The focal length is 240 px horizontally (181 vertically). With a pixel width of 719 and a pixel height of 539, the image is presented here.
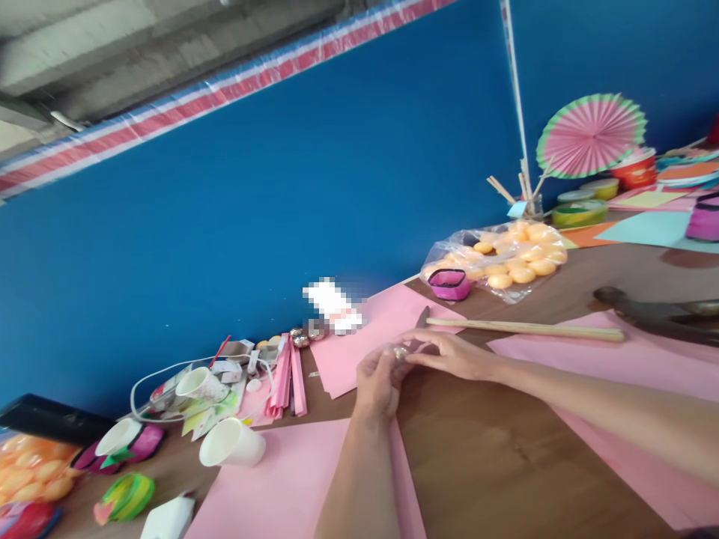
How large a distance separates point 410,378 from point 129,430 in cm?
53.4

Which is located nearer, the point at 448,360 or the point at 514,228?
the point at 448,360

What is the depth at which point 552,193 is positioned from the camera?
0.672 metres

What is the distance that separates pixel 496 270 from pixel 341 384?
0.426 m

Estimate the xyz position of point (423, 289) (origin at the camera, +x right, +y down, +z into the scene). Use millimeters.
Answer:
(147, 65, 585)

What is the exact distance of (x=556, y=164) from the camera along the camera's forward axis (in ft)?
1.984

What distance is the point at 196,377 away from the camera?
436 millimetres

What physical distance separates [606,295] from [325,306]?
1.521 feet

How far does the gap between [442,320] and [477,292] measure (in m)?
0.125

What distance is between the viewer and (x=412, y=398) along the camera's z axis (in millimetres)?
369

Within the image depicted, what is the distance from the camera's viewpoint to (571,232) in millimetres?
597

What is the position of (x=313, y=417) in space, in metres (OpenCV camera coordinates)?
(-0.077, 0.324, 0.376)

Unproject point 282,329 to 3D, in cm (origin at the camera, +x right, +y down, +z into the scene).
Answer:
(-19.4, 19.9, 56.5)

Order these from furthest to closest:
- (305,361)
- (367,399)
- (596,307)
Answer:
(305,361), (596,307), (367,399)

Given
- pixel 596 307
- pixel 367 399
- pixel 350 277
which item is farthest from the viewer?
pixel 350 277

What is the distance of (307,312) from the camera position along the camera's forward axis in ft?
1.741

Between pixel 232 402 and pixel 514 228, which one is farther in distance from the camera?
pixel 514 228

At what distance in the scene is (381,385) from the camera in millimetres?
332

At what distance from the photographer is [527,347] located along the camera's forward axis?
15.04 inches

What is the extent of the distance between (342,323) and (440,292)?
0.227 m

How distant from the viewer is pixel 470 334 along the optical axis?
43.8 cm

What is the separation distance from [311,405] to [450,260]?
0.458m
